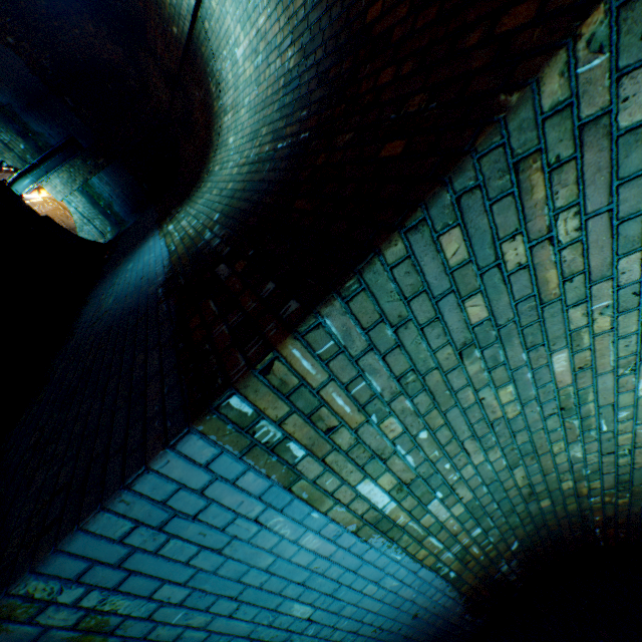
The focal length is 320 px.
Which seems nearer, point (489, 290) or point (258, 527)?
point (489, 290)

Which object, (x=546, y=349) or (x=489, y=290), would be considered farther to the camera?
(x=546, y=349)

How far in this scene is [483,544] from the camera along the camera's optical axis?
2490 millimetres

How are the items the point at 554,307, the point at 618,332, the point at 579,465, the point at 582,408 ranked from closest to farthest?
the point at 554,307 → the point at 618,332 → the point at 582,408 → the point at 579,465

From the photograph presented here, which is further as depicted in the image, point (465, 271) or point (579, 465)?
point (579, 465)

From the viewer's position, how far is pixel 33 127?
11.1m

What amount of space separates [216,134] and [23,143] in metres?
10.7

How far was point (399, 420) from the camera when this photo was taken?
146 cm

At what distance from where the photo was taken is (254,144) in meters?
3.24

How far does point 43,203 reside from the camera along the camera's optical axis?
23516 mm

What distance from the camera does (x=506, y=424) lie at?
5.79 ft

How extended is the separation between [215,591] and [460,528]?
1658 mm

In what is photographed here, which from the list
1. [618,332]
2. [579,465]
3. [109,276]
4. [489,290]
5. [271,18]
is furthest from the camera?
[109,276]

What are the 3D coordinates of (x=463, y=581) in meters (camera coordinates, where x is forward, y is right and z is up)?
(2.66, 1.18, -2.16)

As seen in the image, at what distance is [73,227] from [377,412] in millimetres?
36762

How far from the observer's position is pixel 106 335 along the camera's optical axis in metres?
2.49

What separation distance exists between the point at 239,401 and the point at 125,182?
49.4ft

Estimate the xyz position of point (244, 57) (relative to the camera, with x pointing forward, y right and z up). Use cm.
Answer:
(376, -90, 309)

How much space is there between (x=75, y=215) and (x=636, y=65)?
629 inches

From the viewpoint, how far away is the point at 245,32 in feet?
11.7

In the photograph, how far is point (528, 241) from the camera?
44.3 inches

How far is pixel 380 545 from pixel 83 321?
3.53 meters

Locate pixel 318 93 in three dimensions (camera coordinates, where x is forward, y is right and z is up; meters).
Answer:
(2.11, -0.02, 1.49)
